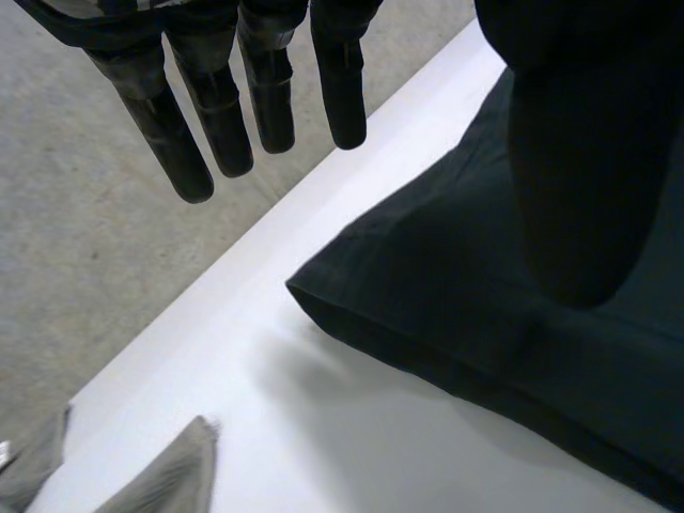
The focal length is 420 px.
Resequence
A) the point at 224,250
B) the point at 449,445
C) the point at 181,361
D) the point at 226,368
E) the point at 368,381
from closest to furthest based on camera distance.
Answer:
the point at 449,445 < the point at 368,381 < the point at 226,368 < the point at 181,361 < the point at 224,250

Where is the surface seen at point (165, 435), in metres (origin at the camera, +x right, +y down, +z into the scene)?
(-0.109, 0.108, 0.256)

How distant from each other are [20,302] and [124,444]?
0.266 metres

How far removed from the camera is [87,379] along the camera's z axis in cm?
48.1

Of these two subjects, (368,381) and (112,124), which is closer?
(368,381)

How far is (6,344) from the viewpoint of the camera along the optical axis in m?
0.443

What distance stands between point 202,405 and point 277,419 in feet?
0.266

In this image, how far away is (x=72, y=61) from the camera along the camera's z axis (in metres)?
0.449

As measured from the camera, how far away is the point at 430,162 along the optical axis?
1.058 feet

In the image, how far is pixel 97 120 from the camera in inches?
18.33

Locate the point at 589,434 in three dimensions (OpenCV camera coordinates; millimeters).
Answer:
(62, 44, 105)

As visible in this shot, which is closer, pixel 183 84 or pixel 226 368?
pixel 226 368

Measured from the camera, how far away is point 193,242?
52.8 cm

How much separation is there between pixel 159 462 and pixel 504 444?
0.168m

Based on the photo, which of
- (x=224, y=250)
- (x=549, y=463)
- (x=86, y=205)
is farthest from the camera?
(x=224, y=250)

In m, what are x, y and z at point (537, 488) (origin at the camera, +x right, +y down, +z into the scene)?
(0.050, 0.059, 0.107)

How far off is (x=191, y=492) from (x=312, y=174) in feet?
1.467

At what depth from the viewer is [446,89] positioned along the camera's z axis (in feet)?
1.530

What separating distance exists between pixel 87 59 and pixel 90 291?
257 millimetres

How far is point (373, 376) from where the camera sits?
0.586 feet

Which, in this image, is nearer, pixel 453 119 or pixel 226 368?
pixel 226 368

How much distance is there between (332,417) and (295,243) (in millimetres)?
228

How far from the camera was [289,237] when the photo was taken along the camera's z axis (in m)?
0.412
